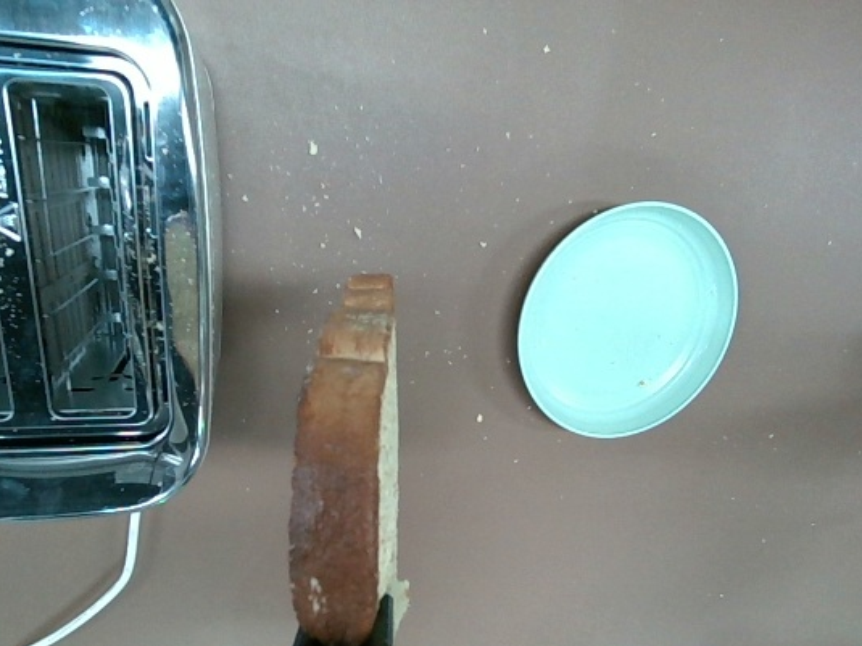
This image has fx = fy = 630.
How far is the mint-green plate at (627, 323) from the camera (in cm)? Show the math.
Actual size: about 20.0 cm
Edges: (572, 430), (683, 208)
Size in pixels = sqrt((683 - 572)^2 + (430 - 208)^2) = 248 px
Distance = focal length * actual size / size in pixels = 630 * 20.0 / 248 = 50.8 cm
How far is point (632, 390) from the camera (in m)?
0.557
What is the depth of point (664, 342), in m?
0.547
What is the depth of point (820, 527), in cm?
68.1
